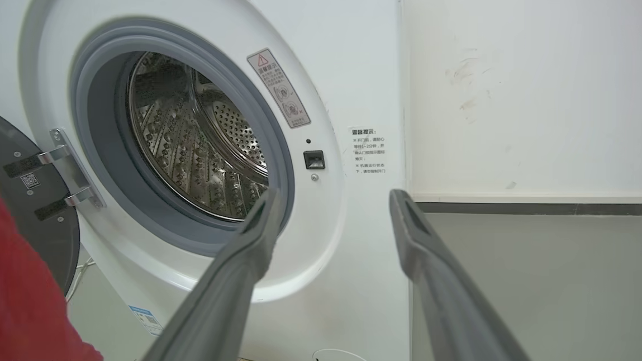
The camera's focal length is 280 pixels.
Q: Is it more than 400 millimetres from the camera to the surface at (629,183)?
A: Yes
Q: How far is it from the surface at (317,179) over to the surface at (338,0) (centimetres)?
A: Approx. 17.8 centimetres
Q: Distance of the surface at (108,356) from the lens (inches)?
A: Approx. 26.5 inches
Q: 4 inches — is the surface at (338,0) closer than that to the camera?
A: No
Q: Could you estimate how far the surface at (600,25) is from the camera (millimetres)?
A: Approx. 580 millimetres
